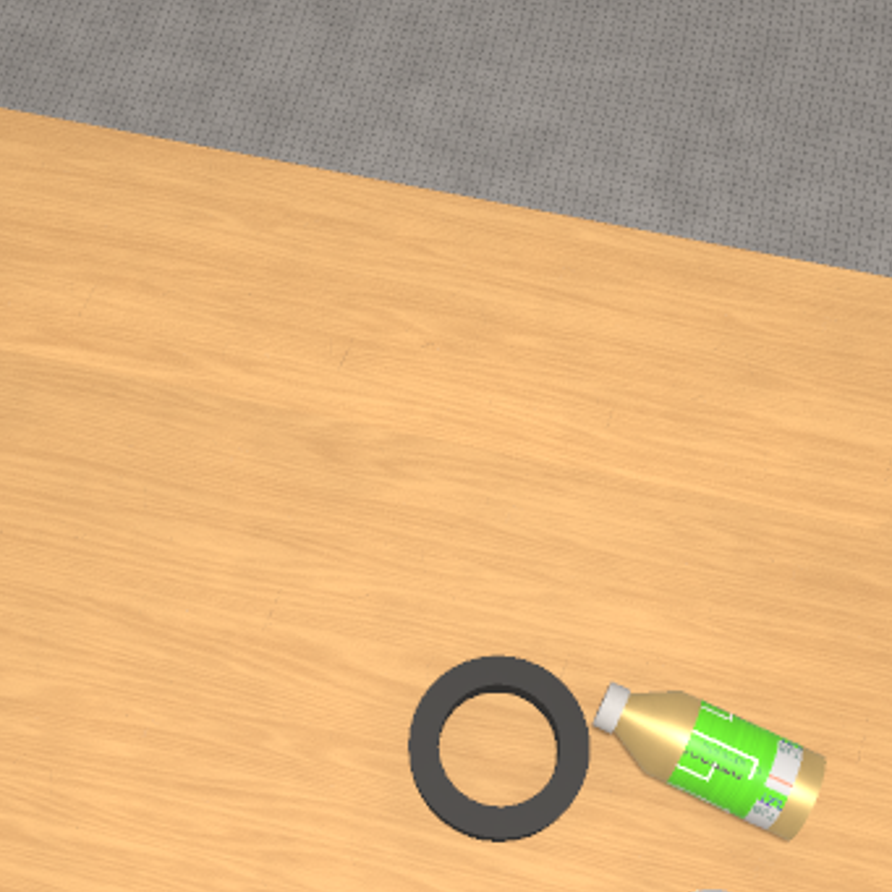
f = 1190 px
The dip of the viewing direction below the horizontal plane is 66°.
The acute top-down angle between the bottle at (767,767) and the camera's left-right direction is 26°.
